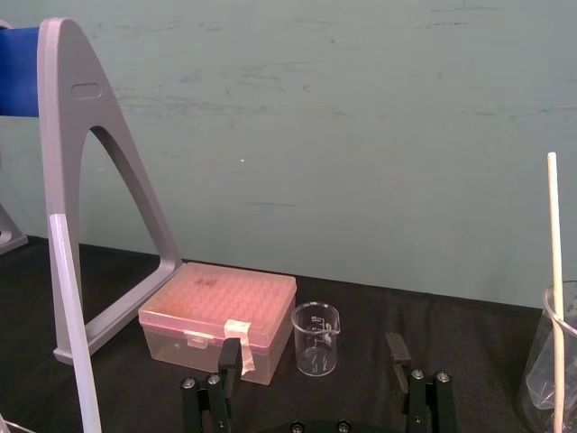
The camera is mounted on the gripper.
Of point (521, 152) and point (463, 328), point (521, 152) is higher.
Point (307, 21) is 28.9 centimeters above the tabletop.
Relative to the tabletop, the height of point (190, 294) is 5.1 centimeters.
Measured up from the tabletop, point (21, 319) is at 0.0 centimeters.
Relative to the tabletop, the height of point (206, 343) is 3.6 centimeters.
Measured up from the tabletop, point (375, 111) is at 15.1 centimeters.
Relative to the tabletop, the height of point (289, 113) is 14.5 centimeters.
